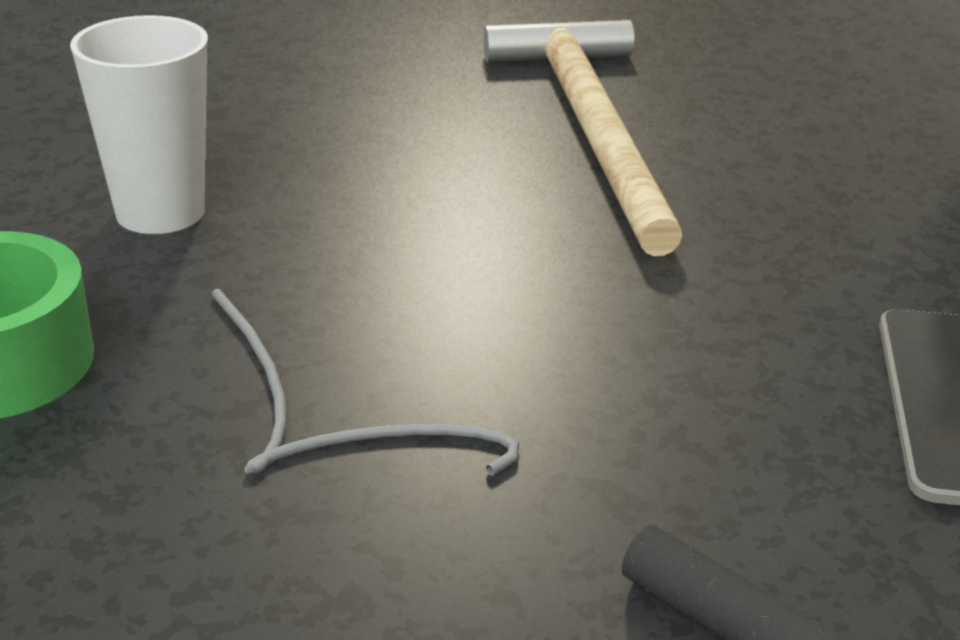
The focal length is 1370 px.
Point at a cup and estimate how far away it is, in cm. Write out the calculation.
Pixel: (148, 116)
Edges: (139, 16), (139, 231)
Span in the image = 231 - 16 = 215 px
Actual span ≈ 12.4 cm
Depth = focal length * actual span / span in the image = 1370 * 12.4 / 215 = 79.0 cm
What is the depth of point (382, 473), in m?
0.63
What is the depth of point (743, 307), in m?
0.75
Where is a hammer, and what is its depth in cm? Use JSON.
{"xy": [595, 112], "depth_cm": 90.2}
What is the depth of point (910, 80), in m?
1.02
